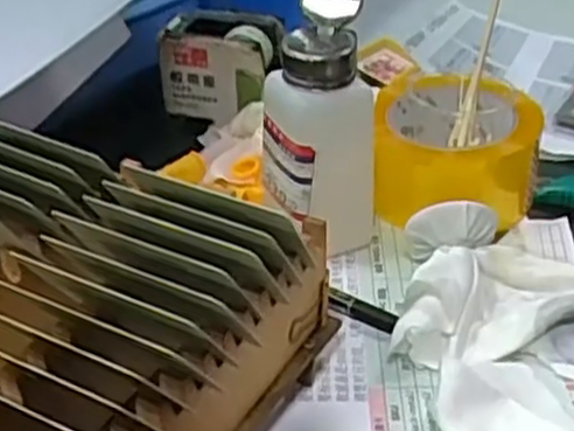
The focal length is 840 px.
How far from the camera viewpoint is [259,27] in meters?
0.577

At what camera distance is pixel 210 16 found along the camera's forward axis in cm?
59.5

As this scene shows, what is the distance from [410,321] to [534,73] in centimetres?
34.5

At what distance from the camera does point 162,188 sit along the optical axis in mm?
362

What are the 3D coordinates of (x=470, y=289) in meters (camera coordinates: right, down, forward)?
(0.097, 0.039, 0.438)

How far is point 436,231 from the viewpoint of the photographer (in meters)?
0.460

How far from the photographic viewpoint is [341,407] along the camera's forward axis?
0.397 m

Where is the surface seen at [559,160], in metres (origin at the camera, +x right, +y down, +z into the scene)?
(0.186, -0.038, 0.570)

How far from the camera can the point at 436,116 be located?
538 millimetres

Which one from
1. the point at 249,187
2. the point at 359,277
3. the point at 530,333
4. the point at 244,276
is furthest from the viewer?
the point at 249,187

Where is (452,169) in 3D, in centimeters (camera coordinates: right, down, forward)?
(9.5, -2.6, 48.3)

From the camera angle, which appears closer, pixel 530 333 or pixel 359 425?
pixel 359 425

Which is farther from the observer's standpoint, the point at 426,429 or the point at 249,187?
the point at 249,187

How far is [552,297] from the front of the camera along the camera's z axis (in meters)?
0.434

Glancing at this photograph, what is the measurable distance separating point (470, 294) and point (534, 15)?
380mm

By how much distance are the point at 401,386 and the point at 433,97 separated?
8.62 inches

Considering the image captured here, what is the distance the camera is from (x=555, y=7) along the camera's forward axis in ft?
2.416

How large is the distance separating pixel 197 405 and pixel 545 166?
0.341m

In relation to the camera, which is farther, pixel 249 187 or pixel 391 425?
pixel 249 187

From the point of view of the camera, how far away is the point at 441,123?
54.8 cm

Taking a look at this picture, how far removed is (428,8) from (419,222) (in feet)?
1.387

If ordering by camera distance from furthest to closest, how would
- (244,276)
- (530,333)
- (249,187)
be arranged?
(249,187), (530,333), (244,276)

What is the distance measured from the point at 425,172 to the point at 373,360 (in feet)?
0.424
